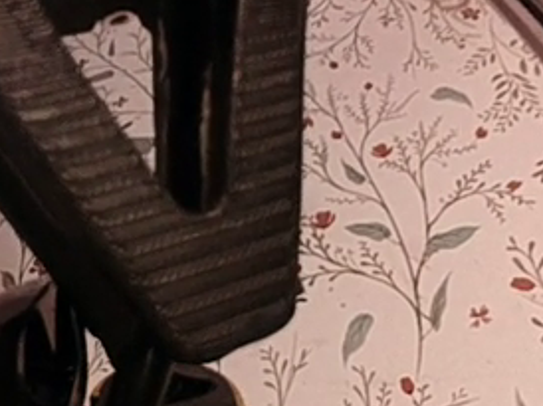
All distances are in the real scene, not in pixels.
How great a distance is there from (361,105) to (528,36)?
0.123m

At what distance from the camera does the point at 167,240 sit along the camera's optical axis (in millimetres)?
68

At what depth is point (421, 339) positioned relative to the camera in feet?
0.934

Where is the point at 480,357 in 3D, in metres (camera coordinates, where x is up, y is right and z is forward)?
(-0.064, 0.088, 0.271)

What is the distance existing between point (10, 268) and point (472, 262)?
10.27 inches

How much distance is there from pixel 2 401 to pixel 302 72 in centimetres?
5.6

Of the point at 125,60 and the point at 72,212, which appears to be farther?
the point at 125,60

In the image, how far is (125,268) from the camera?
6.6 cm

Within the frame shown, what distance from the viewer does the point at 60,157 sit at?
6.4 centimetres

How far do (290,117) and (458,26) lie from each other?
39.6 centimetres

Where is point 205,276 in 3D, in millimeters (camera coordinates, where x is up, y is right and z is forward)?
(-8, -7, 69)

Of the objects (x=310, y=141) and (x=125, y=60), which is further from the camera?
(x=125, y=60)

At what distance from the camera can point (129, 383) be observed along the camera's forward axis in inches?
2.90

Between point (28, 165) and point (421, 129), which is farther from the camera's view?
point (421, 129)

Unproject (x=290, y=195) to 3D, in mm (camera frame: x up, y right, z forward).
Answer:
(1, 2, 75)

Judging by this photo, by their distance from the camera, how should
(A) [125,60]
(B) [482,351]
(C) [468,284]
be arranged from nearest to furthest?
(B) [482,351] < (C) [468,284] < (A) [125,60]

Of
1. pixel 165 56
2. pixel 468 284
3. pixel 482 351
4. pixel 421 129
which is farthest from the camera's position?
pixel 421 129

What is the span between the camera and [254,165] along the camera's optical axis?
73 millimetres

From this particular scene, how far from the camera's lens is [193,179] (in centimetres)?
7.9

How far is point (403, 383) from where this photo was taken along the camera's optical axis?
0.272 m

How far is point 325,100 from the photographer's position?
416mm

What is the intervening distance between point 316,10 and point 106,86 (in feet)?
0.559
